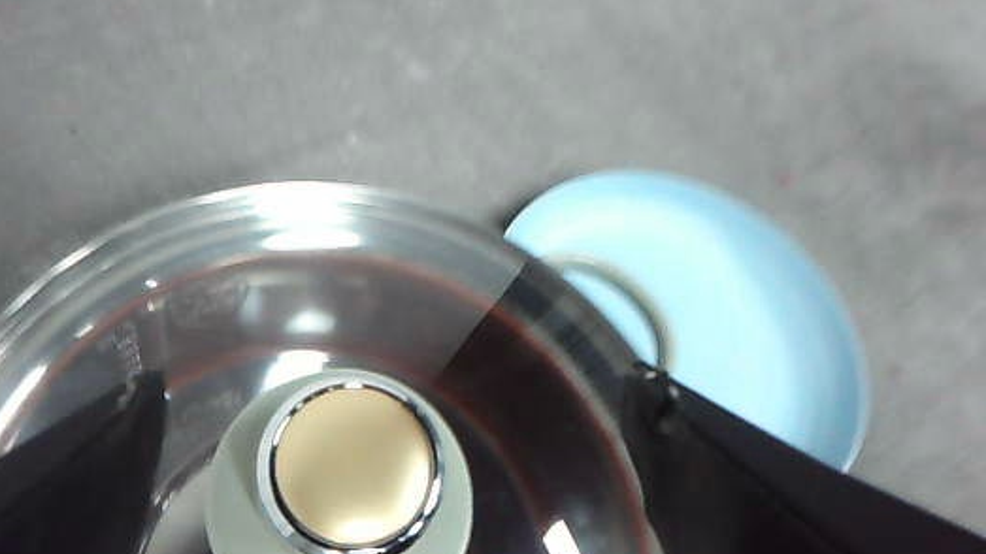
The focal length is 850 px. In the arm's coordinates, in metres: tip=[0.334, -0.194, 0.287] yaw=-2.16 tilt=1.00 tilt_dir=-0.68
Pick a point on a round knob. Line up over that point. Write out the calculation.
Round knob: pixel (349, 472)
Going straight down, the gripper lands at: (351, 545)
Offset right in the picture ≈ 0.000 m
Offset up in the picture ≈ 0.017 m
Picture right, in the arm's axes = (cos(yaw), sin(yaw)) = (cos(-2.16), sin(-2.16)) = (-0.556, -0.831)
Picture up, in the arm's axes = (-sin(yaw), cos(yaw)) = (0.831, -0.556)
Move = offset right * picture right + offset up * picture up = 0.000 * (-0.556, -0.831) + 0.017 * (0.831, -0.556) = (0.014, -0.009) m
Goal = tip + move = (0.334, -0.194) + (0.014, -0.009) = (0.348, -0.203) m
Distance to move = sqrt(0.014^2 + (-0.009)^2) = 0.017 m
Already lined up (within 0.02 m)? 0.017 < 0.02, so yes
